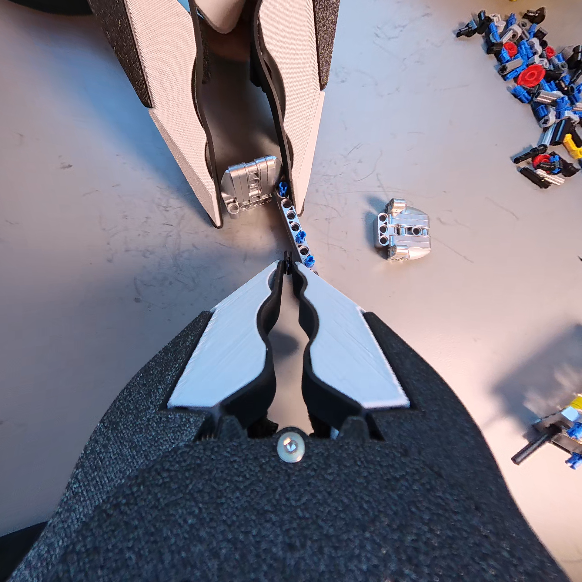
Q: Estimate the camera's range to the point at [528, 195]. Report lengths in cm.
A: Roughly 19.0 centimeters.
